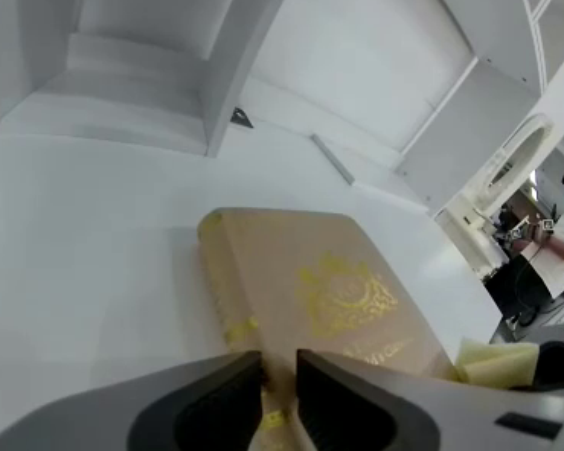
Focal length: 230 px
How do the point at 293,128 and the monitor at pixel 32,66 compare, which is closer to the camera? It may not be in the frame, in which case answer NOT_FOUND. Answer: NOT_FOUND
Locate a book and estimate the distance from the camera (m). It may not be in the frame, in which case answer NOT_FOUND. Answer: 310,294, 0.144 meters
